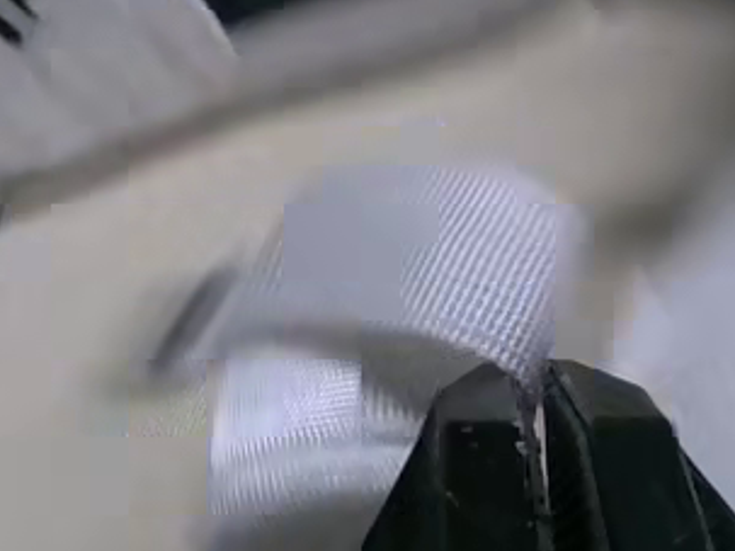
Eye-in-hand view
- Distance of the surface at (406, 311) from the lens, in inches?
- 3.9 in.
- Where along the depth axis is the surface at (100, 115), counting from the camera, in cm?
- 29.9 cm.
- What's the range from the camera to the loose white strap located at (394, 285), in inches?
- 4.0 in.
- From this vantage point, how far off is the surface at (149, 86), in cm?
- 29.2 cm.
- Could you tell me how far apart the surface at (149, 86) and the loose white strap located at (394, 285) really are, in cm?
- 20.9 cm.
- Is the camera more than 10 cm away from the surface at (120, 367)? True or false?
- True.
